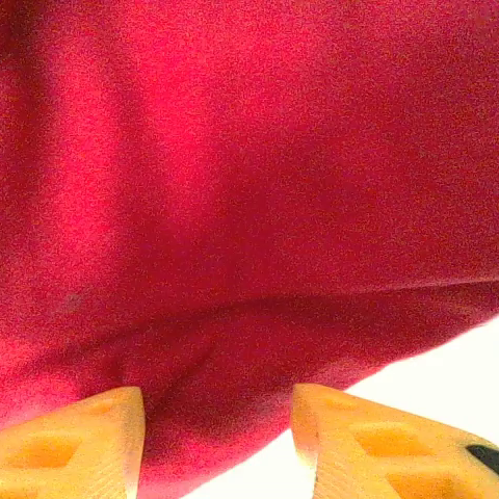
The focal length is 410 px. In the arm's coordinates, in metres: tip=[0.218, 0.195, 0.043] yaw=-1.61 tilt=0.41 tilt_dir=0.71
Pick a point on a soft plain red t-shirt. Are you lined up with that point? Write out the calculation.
Soft plain red t-shirt: pixel (210, 187)
Going straight down, the gripper lands at: (218, 403)
Gap right in the picture ≈ -0.002 m
Gap up in the picture ≈ 0.049 m
Picture right, in the arm's axes = (cos(yaw), sin(yaw)) = (cos(-1.61), sin(-1.61)) = (-0.039, -0.999)
Picture up, in the arm's axes = (-sin(yaw), cos(yaw)) = (0.999, -0.039)
Move = gap right × picture right + gap up × picture up = -0.002 × (-0.039, -0.999) + 0.049 × (0.999, -0.039) = (0.049, 0.000) m
New position = tip + move = (0.218, 0.195) + (0.049, 0.000) = (0.267, 0.195) m
Distance to move = √(0.049² + 0.000²) = 0.049 m
Lined up (within 0.02 m)? 0.049 ≥ 0.02, so no
